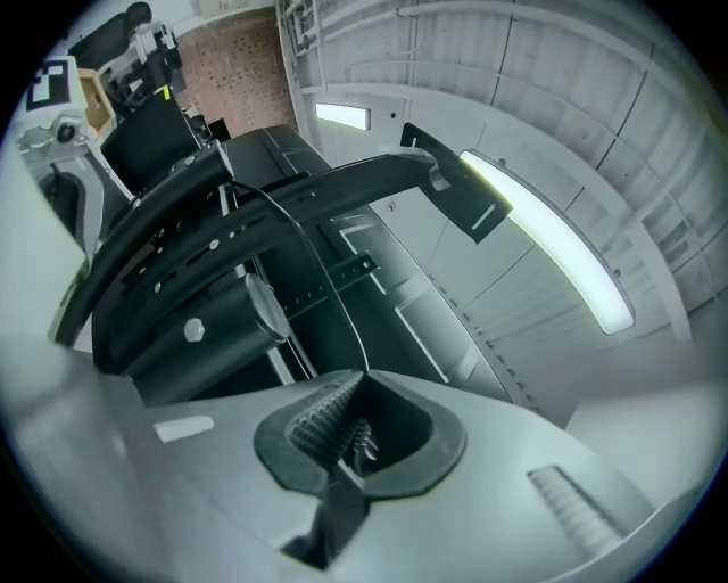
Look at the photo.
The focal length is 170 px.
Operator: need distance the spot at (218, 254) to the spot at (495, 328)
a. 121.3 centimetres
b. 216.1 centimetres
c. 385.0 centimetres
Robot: b.
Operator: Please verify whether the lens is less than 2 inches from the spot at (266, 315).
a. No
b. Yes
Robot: a.
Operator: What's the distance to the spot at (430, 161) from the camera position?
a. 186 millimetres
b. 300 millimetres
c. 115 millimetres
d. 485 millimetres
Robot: a.
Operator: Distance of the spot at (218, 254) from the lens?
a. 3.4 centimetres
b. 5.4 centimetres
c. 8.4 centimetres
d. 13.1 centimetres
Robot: d.
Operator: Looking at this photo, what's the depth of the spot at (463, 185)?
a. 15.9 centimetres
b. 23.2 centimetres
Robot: b.
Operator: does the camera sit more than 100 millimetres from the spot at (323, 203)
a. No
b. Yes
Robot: b.
